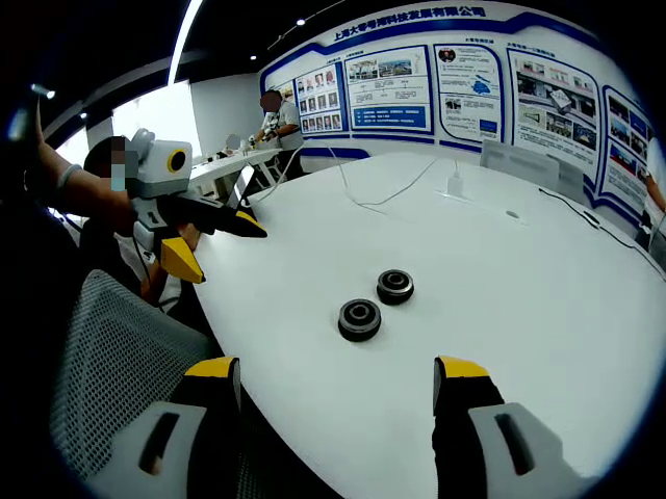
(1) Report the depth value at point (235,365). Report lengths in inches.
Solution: Roughly 4.0 in.
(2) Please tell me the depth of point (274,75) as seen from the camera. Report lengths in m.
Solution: Close to 2.937 m.
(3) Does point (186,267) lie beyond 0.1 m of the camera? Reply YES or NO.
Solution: YES
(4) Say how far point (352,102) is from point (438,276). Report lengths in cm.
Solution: Close to 288.0 cm.
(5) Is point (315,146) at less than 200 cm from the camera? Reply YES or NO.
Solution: NO
